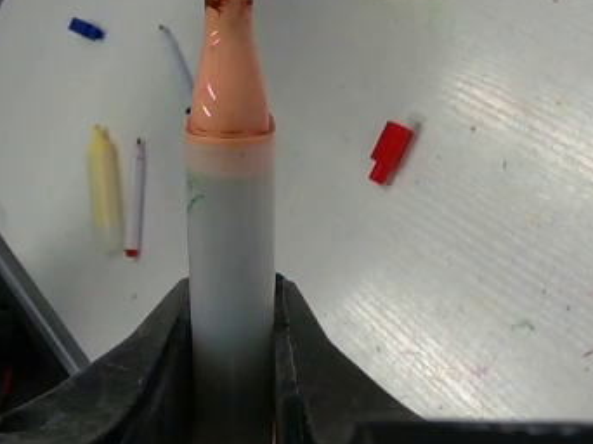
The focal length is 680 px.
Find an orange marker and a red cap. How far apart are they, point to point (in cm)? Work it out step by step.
Orange marker: pixel (231, 127), depth ≈ 10.2 cm
Red cap: pixel (396, 136), depth ≈ 37.0 cm
Offset across the image ≈ 8.2 cm
Depth offset = 37.0 - 10.2 = 26.8 cm
Total distance = √(offset across the image² + depth offset²) = √(8.2² + 26.8²) = 28.0 cm
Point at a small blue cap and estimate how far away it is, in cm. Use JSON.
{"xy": [80, 26], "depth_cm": 56.3}
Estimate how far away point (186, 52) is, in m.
0.498
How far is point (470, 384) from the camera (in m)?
0.334
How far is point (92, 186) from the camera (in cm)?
52.6
